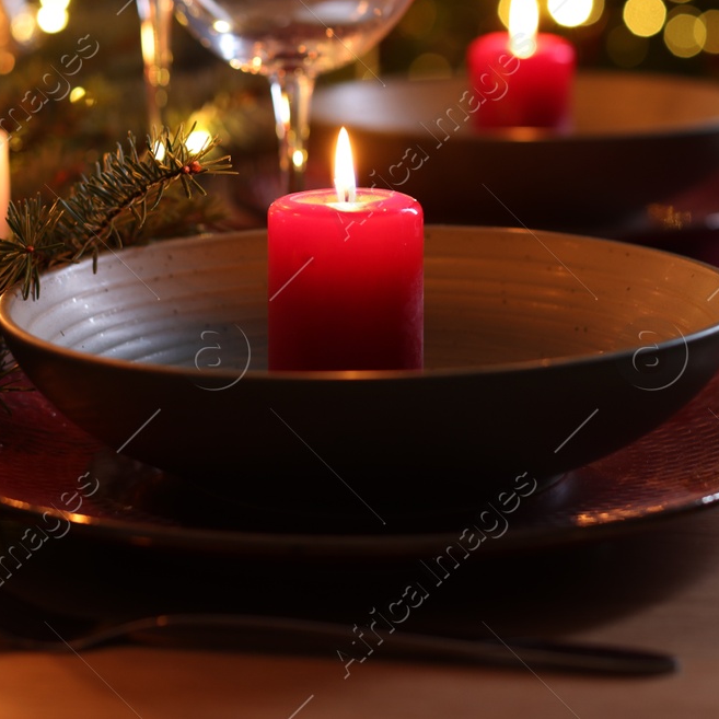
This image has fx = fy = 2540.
1. How wide is the red pillar candle at column 345, row 277, for grasping purposes in centimetres? Leave out the unit.
4.8
2. Camera distance of the beige bowl at column 380, row 432 in centimetres? Leave out the unit.
71.5
3. Could you tell me how far apart the dinner plate at column 501, row 523 and the red pillar candle at column 345, row 277 really are in centimetres? Leave out the unit.
9.8
